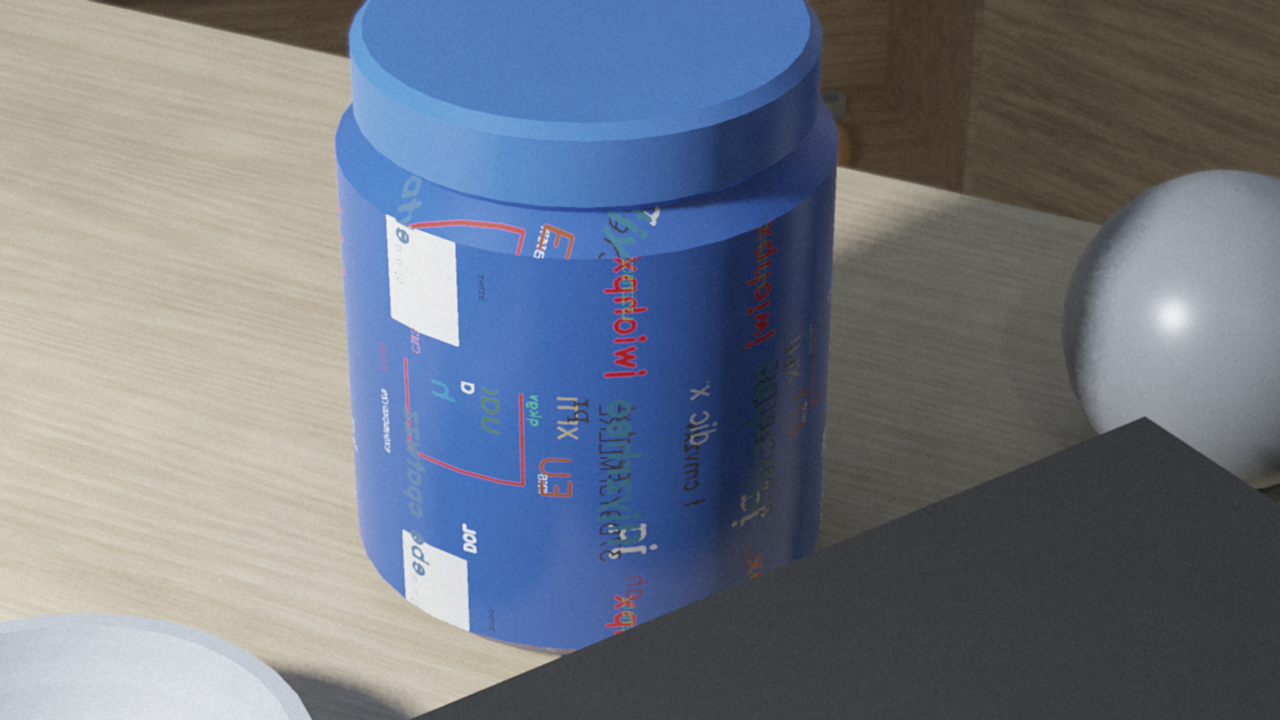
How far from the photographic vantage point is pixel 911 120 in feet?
7.904

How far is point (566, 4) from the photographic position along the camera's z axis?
1.460ft

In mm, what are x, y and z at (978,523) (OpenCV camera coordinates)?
(52, 25, 429)

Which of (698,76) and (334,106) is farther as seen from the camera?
(334,106)

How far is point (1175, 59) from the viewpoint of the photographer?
2.074m

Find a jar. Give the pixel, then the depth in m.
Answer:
[585,304], 0.421 m

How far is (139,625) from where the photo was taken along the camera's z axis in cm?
43.3

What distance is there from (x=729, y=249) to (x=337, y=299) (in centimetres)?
15.6

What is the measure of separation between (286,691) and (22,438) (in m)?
0.122

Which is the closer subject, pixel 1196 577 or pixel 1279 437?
pixel 1196 577

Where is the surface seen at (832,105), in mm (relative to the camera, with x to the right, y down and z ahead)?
(166, -219, 2419)

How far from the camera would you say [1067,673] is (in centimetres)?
39.8

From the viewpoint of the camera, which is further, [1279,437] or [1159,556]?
[1279,437]

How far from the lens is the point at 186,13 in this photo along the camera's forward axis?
7.644 ft

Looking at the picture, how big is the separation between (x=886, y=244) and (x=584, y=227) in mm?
173

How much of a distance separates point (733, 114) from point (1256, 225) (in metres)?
0.108

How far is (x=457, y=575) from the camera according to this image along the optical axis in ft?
1.491

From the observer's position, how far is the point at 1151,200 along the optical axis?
488 mm
